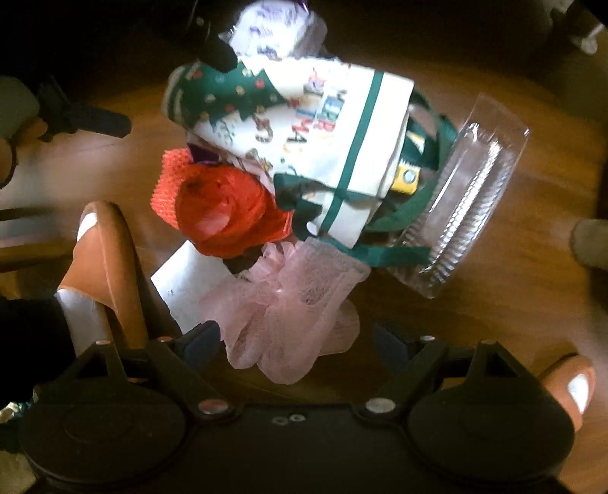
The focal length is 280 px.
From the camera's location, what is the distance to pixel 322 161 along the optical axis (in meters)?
0.189

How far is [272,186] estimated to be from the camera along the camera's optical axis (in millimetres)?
210

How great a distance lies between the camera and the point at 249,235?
9.49 inches

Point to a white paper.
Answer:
[186, 281]

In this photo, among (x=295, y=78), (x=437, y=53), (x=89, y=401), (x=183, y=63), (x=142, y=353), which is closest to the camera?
(x=89, y=401)

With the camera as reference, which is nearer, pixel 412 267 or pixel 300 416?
pixel 300 416

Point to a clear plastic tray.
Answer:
(463, 205)

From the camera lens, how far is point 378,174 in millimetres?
187

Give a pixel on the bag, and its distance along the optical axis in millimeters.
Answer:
[304,133], 184 millimeters

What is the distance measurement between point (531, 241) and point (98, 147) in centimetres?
59.5

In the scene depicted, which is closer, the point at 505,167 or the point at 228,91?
the point at 228,91

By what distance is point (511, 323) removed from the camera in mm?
236

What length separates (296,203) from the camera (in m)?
0.209

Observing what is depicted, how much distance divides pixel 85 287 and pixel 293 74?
0.336 meters

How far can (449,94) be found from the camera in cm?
21.4

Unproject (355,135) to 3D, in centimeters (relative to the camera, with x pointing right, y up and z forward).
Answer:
(3.8, 8.7, 18.2)

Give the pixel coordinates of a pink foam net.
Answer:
(288,304)

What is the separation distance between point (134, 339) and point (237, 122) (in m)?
0.293

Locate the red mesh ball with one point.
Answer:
[224,209]

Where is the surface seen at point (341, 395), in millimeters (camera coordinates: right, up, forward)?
(48, -159, 302)

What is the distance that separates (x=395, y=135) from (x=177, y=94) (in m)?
0.163

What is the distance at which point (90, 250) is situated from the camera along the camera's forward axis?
0.304 metres
